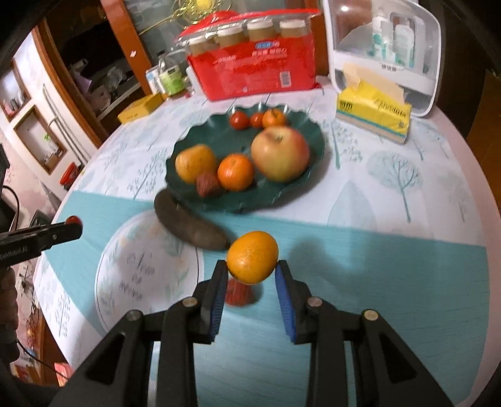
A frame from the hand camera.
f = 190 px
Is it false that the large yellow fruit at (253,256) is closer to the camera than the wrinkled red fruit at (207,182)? no
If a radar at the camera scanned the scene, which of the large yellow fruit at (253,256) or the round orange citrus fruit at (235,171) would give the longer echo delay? the round orange citrus fruit
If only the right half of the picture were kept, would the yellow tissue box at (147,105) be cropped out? yes
